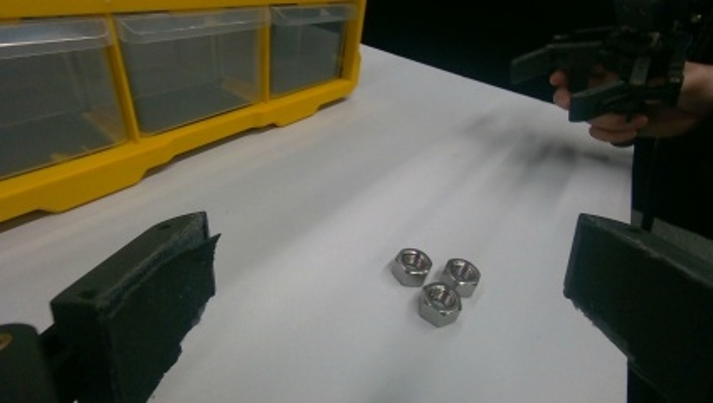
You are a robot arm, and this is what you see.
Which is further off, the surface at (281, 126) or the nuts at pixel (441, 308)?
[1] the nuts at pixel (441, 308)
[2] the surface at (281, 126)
2
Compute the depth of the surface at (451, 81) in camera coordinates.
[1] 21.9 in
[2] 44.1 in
1
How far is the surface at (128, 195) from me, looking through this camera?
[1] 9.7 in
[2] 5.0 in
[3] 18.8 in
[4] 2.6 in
1
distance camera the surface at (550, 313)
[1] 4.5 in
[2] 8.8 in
2
